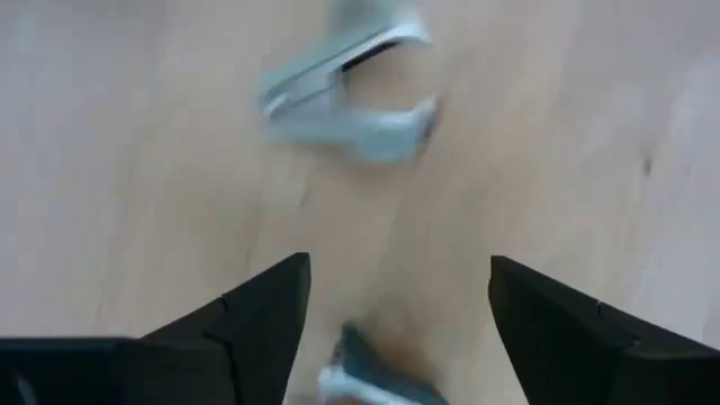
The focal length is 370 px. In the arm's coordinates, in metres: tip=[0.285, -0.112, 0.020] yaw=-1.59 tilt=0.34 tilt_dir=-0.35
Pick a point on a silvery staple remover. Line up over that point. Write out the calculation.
Silvery staple remover: at (377, 136)
Going straight down, the gripper lands at: (382, 255)
Gap right in the picture ≈ -0.003 m
Gap up in the picture ≈ 0.043 m
Picture right, in the arm's axes = (cos(yaw), sin(yaw)) = (cos(-1.59), sin(-1.59)) = (-0.019, -1.000)
Picture up, in the arm's axes = (-sin(yaw), cos(yaw)) = (1.000, -0.019)
Move = gap right · picture right + gap up · picture up = -0.003 · (-0.019, -1.000) + 0.043 · (1.000, -0.019) = (0.043, 0.002) m
New position = tip + move = (0.285, -0.112) + (0.043, 0.002) = (0.328, -0.110) m
Length of the move = √(0.043² + 0.002²) = 0.043 m
Lined up before the move (within 0.02 m)? 0.043 ≥ 0.02, so no
